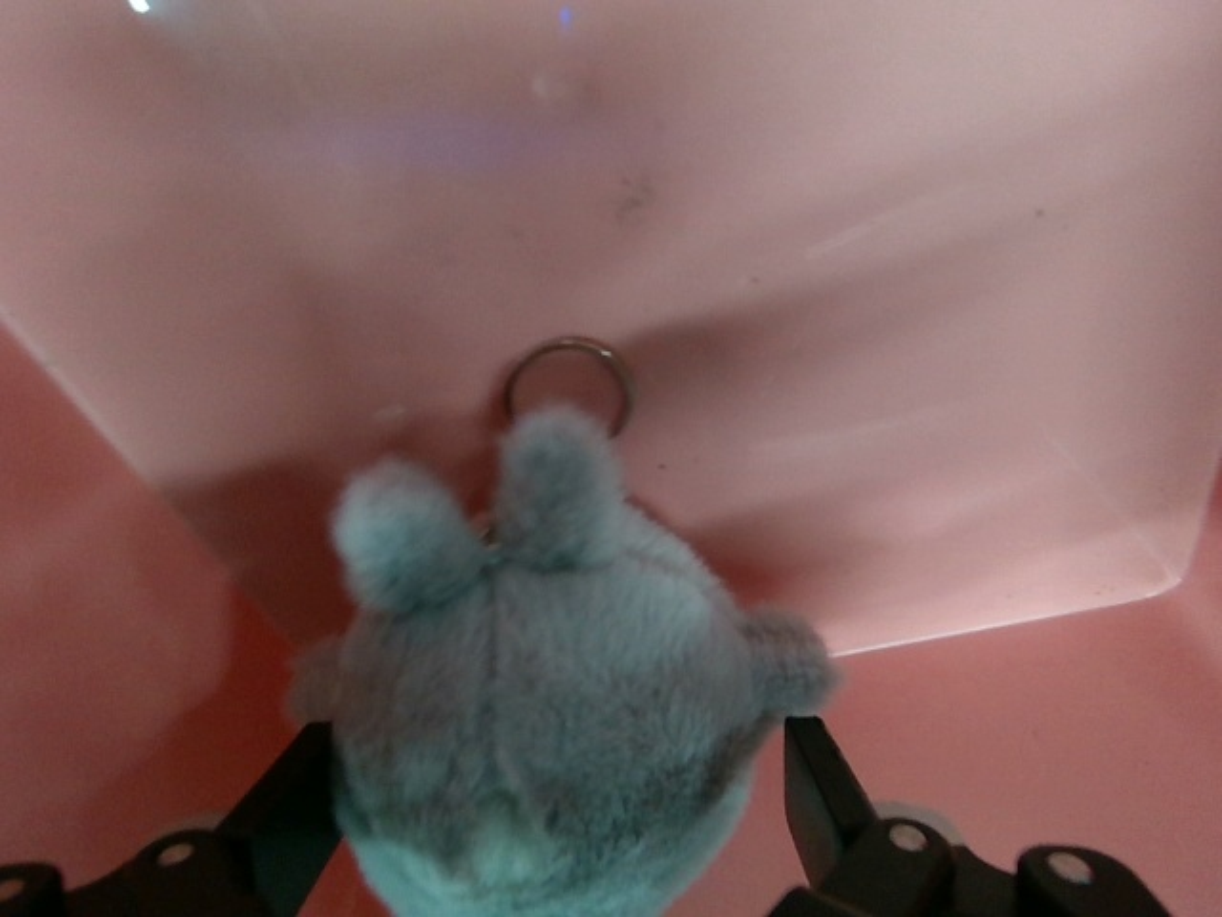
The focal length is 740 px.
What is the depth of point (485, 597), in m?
0.12
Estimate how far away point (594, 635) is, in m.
0.12
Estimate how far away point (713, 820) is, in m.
0.13
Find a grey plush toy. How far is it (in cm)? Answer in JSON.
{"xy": [537, 726], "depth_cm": 11.6}
